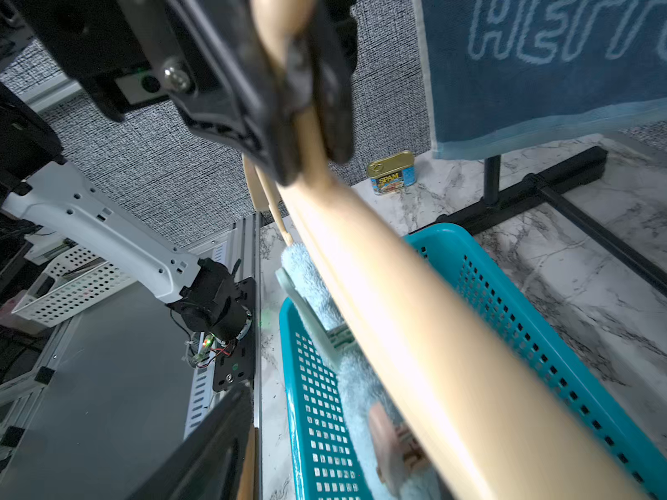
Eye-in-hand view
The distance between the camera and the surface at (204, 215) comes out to 73 centimetres.
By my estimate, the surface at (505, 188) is 46 centimetres from the camera.
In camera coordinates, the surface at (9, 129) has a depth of 28 centimetres.
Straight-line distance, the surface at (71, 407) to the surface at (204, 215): 44 centimetres.
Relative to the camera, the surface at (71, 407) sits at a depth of 56 centimetres.
